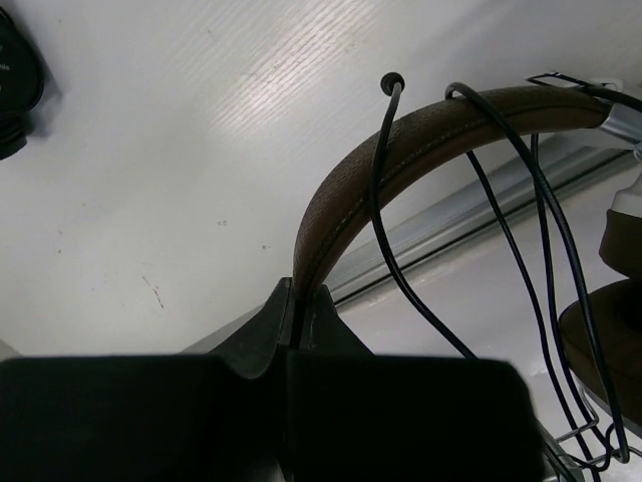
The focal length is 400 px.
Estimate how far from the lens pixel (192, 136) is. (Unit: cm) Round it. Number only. 30
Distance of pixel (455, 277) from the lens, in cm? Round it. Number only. 31
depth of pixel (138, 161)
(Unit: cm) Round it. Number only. 32
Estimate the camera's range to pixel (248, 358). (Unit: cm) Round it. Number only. 8
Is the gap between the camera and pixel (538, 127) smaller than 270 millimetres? Yes
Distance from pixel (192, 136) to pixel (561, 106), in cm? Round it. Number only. 25
